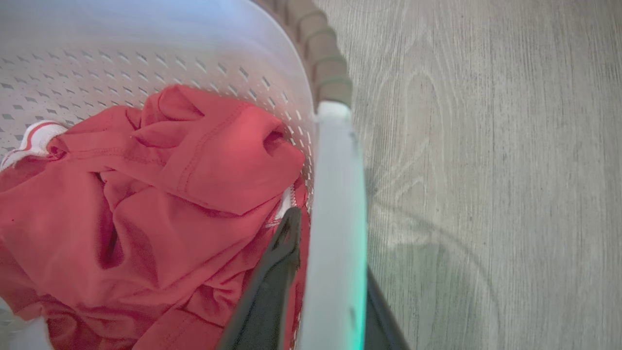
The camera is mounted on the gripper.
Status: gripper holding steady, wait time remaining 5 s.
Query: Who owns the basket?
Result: Can't tell from the photo
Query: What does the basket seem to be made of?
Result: Plastic
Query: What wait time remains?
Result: The remaining wait time is 5 s.
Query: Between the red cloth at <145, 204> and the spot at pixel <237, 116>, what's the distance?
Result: ~8.4 cm
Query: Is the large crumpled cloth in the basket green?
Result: No, the large crumpled cloth is red.
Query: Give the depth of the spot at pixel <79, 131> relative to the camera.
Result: ~17.8 cm
